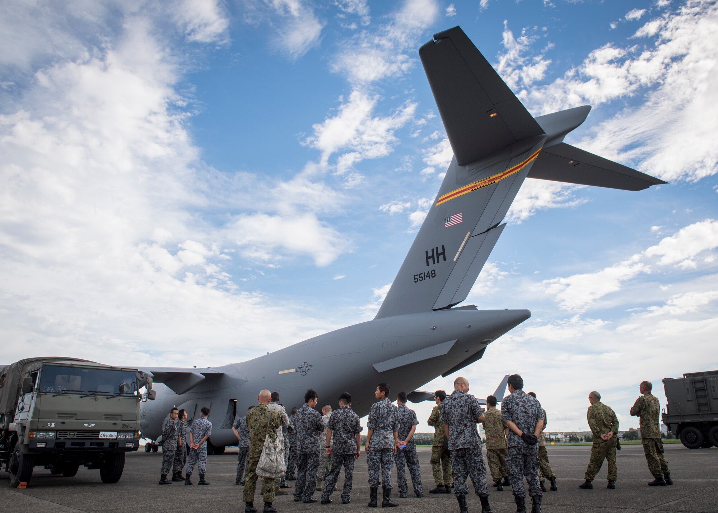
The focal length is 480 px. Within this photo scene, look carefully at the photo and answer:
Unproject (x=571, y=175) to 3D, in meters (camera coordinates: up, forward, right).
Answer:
(1.58, 9.29, 4.12)

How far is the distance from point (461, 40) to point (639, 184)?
15.4ft

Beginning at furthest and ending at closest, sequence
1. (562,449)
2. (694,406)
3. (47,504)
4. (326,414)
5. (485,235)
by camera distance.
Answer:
(562,449)
(694,406)
(485,235)
(326,414)
(47,504)

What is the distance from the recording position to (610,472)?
20.9 feet

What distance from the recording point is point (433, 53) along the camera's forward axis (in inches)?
272

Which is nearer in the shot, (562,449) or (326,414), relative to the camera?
(326,414)

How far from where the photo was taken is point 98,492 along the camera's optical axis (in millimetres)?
7008

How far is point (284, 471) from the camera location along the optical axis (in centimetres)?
529

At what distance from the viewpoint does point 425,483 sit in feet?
25.9

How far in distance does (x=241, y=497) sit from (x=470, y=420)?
3650 mm

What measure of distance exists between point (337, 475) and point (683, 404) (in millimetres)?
13237

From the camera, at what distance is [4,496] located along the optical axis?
6.59 metres

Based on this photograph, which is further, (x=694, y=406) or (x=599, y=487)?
(x=694, y=406)

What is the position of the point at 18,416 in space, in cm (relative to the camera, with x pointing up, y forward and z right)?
(-264, 789, -561)

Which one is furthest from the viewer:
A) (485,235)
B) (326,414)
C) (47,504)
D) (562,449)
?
(562,449)

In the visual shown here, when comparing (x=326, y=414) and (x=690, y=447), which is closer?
(x=326, y=414)

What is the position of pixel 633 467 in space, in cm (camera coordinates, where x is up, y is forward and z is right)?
(-405, 917, 525)

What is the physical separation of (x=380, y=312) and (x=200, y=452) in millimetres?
4586

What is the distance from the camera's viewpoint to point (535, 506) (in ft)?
14.5

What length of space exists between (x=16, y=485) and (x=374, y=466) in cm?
595

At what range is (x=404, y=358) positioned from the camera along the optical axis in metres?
9.52

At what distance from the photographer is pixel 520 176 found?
8711 mm

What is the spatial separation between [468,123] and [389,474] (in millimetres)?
5845
